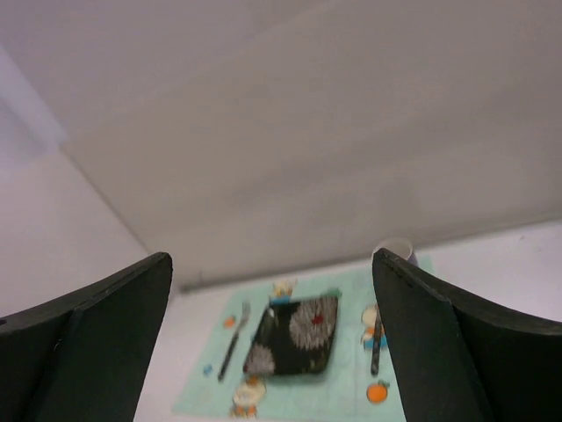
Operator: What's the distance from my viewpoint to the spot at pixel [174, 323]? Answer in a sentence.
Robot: It's roughly 101.1 centimetres from the lens.
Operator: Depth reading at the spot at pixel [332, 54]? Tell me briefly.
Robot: 65.8 centimetres from the camera.
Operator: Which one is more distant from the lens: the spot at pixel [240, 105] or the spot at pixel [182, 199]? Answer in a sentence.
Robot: I think the spot at pixel [182, 199].
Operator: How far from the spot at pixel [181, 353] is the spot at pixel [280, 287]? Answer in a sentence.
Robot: I'd say 30.4 centimetres.
